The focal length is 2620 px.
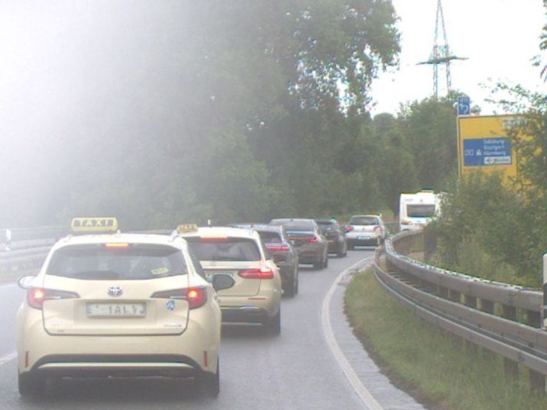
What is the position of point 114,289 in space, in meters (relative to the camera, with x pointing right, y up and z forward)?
(-1.33, -0.71, 21.81)

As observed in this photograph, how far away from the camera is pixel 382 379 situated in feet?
85.1

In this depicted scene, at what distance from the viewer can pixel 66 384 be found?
21989 mm

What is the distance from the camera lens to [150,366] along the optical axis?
21.7 metres

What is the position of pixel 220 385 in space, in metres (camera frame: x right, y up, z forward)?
(-0.45, -1.51, 22.00)

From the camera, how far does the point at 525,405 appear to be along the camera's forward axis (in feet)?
65.8

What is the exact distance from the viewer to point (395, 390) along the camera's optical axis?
2411cm

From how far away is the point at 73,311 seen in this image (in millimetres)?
21794

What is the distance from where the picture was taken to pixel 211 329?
71.5 feet

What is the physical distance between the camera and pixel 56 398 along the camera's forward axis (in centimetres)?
2242

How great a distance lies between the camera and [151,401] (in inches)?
885
